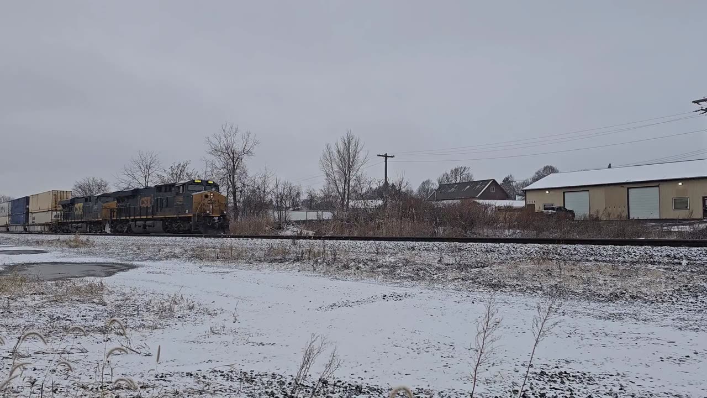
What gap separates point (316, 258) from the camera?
12.3m

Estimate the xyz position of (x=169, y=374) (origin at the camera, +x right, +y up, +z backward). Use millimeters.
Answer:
(-1488, -1417, -3670)

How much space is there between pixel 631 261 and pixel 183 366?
889 cm

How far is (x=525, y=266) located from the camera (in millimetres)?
9609

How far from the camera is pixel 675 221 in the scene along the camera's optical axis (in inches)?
1225

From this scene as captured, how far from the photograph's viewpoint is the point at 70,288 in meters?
7.96

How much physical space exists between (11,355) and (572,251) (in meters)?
10.3

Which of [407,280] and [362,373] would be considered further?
[407,280]

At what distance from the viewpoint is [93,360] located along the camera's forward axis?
13.1ft

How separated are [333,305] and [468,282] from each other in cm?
309

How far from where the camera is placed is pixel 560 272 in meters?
8.71

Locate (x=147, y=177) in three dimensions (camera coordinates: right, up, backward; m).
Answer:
(-26.14, 2.69, -57.56)

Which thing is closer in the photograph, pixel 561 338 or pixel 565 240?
pixel 561 338

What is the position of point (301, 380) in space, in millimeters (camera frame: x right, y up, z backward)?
(-414, -1441, -3607)

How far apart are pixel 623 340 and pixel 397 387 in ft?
12.7

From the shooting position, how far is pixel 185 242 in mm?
18234

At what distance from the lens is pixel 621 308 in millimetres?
6441

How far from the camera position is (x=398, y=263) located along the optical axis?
36.2 ft

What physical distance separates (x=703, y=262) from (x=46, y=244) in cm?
2663

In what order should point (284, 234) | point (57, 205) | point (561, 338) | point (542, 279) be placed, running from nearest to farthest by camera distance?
point (561, 338) < point (542, 279) < point (284, 234) < point (57, 205)

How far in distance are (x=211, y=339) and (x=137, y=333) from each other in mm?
914

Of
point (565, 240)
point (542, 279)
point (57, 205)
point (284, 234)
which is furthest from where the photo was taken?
point (57, 205)

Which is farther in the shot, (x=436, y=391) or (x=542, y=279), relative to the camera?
(x=542, y=279)
